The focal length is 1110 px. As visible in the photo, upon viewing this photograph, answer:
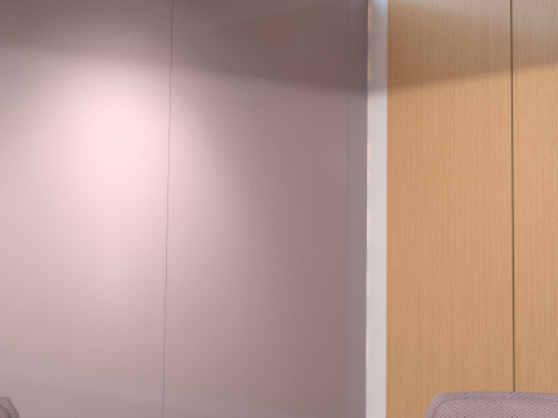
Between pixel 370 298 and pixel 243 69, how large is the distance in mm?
1766

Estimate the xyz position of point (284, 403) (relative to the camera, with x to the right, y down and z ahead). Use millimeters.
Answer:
(43, 1201, 7035)

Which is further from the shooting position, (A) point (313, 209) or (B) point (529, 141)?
(A) point (313, 209)

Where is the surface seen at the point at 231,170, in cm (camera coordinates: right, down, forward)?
(-28, -24, 681)

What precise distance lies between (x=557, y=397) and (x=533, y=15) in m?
3.97

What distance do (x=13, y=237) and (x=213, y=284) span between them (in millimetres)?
1275

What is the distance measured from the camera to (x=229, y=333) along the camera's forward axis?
22.3ft

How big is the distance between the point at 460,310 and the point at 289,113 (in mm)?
1640

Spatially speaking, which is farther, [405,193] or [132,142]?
[405,193]

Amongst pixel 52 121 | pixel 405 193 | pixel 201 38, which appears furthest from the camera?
pixel 405 193

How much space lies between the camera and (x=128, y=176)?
6.38 meters

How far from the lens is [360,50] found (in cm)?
747

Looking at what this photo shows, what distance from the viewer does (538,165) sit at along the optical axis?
6329mm

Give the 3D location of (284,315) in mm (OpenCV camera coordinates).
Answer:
(41, 663, 7047)

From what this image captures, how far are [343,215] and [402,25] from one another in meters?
1.31

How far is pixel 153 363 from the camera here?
255 inches

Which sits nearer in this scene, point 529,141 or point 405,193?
point 529,141

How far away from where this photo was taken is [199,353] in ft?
21.8

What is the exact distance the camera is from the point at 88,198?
20.4 feet

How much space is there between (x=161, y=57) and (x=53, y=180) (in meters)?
0.98

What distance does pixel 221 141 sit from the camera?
677 centimetres

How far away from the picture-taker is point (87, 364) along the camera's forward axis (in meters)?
6.21

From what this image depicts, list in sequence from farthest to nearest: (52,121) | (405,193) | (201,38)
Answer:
(405,193)
(201,38)
(52,121)
